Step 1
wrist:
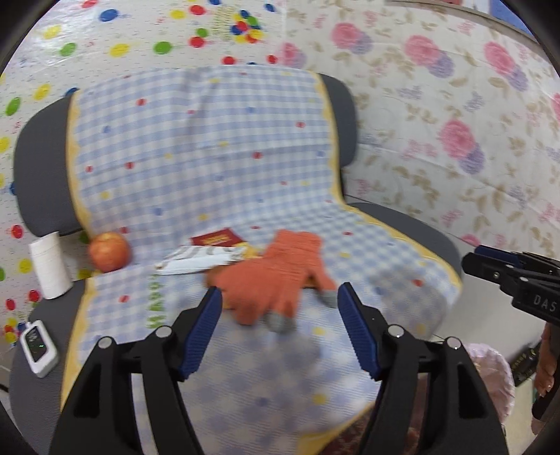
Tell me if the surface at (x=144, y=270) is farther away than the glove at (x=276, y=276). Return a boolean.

true

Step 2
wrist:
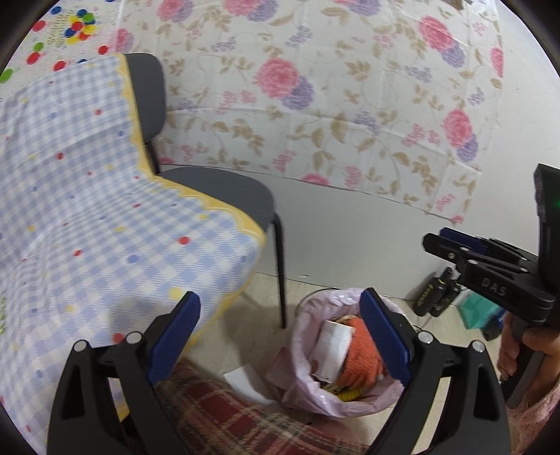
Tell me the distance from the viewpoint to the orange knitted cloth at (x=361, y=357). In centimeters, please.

37.9cm

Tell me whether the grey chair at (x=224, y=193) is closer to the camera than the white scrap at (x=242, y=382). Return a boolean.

true

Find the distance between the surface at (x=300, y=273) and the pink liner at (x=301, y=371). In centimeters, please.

51.0cm

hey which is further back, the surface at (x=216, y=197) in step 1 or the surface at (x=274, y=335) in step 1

the surface at (x=216, y=197) in step 1

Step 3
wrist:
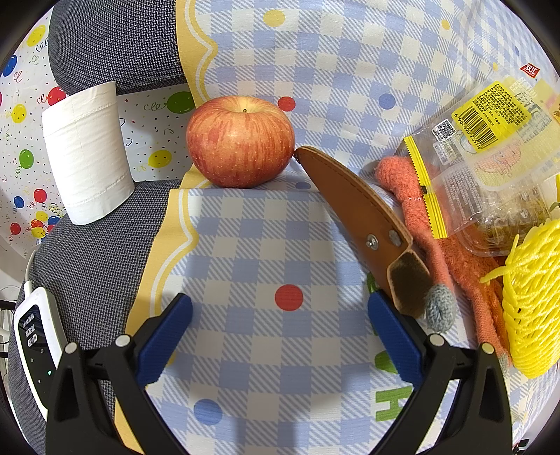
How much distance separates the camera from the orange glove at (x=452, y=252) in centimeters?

11.1cm

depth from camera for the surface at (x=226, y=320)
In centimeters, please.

10.7cm

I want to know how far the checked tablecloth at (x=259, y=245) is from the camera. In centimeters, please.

13.5cm

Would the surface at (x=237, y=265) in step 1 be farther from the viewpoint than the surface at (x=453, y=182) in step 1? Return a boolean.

false

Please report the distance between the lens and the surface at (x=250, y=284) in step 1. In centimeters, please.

21.9cm

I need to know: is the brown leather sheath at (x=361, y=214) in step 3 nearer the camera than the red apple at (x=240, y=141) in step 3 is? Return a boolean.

true

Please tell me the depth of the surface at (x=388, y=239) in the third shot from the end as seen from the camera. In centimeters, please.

36.6cm

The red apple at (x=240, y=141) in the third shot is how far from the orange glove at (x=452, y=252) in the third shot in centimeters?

16.0cm

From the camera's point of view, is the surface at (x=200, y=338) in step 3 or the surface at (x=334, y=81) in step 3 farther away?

the surface at (x=334, y=81) in step 3

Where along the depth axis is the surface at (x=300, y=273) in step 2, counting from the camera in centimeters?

81.9cm

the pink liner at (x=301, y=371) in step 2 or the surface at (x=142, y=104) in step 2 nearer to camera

the pink liner at (x=301, y=371) in step 2

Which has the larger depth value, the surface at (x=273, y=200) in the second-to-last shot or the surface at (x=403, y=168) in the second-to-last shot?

the surface at (x=403, y=168) in the second-to-last shot

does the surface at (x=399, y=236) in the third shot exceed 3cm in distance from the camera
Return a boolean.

true

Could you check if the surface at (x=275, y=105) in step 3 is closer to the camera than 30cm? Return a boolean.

true

